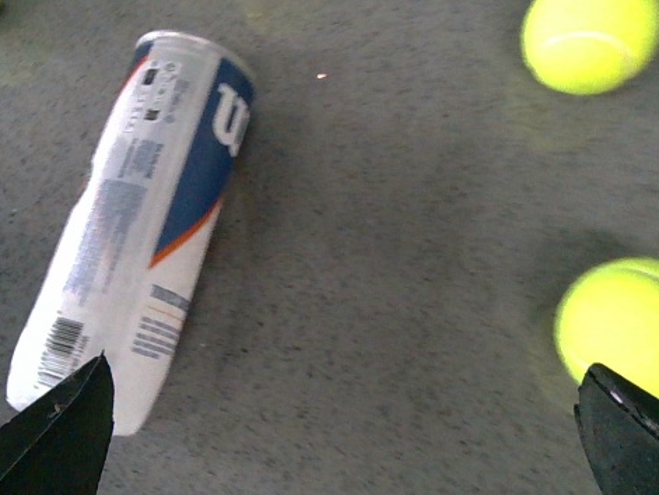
Depth estimate for the point at [281, 421], please. Measure in cm.
=> 29.2
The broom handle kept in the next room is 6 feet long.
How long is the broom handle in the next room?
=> The broom handle is 6 feet long.
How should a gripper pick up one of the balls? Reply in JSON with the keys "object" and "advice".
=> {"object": "ball", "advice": "Close the fingers evenly on opposite sides of the ball around its middle, so it does not roll away."}
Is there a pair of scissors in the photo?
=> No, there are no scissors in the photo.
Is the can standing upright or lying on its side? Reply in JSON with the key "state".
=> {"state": "lying on its side"}
What is the distance between the tennis can seen at [143, 223] and the point at [504, 425], measured point to point? Measure in cm.
=> 20.5
Estimate depth: the tennis can seen at [143, 223]. Measure in cm.
=> 27.2
